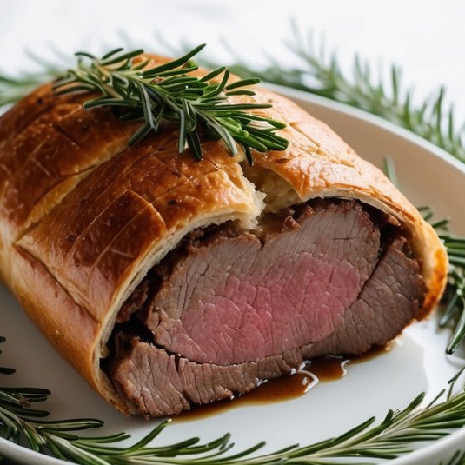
**Question:** How far into the scene is the rosemary garnish on pastry at pixel (175, 99), counting from the camera? Use millimeters. Just the number.
**Answer:** 687

**Question:** Give me the depth of the sliced beef wellington at pixel (192, 250). Use millimeters. Just the number.
**Answer:** 657

**Question:** Estimate the real-world distance between point (342, 418) and the sliced beef wellington at pixel (192, 250). Use millimeters. Just the number.
**Answer:** 85

**Question:** In this picture, how far from the camera is point (357, 195)? Use millimeters. Just the number.
**Answer:** 676

**Question:** How far is point (263, 182) from where the picture was taken? Use millimeters. Just the number.
**Answer:** 680

